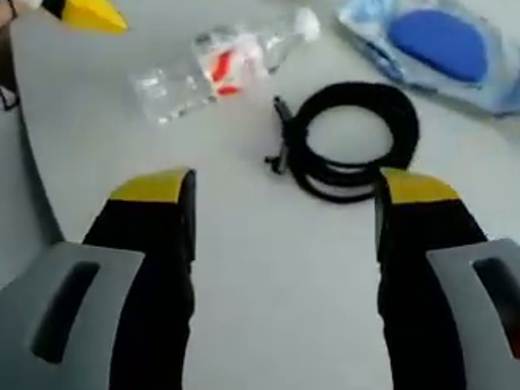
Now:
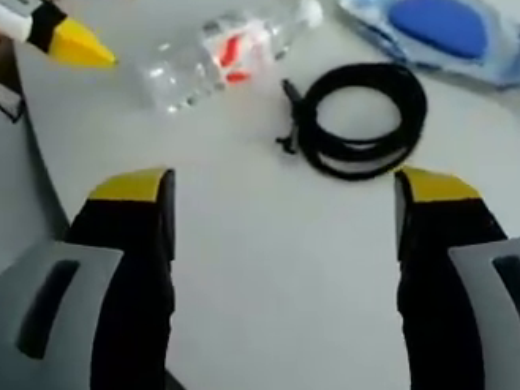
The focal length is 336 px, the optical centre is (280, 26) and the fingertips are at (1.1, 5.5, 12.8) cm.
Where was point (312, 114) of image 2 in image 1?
[302, 134]
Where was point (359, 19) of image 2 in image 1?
[357, 35]
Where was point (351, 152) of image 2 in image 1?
[340, 175]
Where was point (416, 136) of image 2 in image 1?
[407, 161]
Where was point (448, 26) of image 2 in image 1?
[448, 46]
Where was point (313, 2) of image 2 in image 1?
[310, 15]
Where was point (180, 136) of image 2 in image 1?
[172, 148]
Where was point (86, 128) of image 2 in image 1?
[79, 133]
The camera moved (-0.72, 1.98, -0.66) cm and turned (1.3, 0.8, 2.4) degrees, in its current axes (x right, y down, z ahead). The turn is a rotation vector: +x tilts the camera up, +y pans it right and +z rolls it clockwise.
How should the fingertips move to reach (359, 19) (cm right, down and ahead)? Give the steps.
In image 1: (357, 35)
Lens distortion: small
Corrected for the turn = (357, 35) rotated by (-1.3, -0.8, -2.4) degrees = (353, 39)
Shift in y = 39 − 19 = 20 px
Pixels from centre = 39 − 26 = 13 px
Depth = (focal length × move down − pixels from centre × move ahead) / shift = (336 × 1.98 − 13 × (-0.66)) / 20 = (665.28 − (-8.58)) / 20 = 673.86 / 20 = 33.7 cm
Right of the camera ≈ 8.1 cm
Down from the camera ≈ -0.7 cm
Offset = (right, down, depth) − fingertips = (8.1, -0.7, 33.7) − (1.1, 5.5, 12.8) = (7.0, -6.2, 20.9) cm
Is that point where the fingertips would close? no
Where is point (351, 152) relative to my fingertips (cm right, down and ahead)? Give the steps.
In image 1: (340, 175)
Lens distortion: too large to triangulate
Depth ≈ 22.5 cm
Right of the camera ≈ 5.1 cm
Down from the camera ≈ 9.0 cm
Offset = (right, down, depth) − fingertips = (5.1, 9.0, 22.5) − (1.1, 5.5, 12.8) = (4.0, 3.5, 9.7) cm
Is that point where the fingertips would close? no
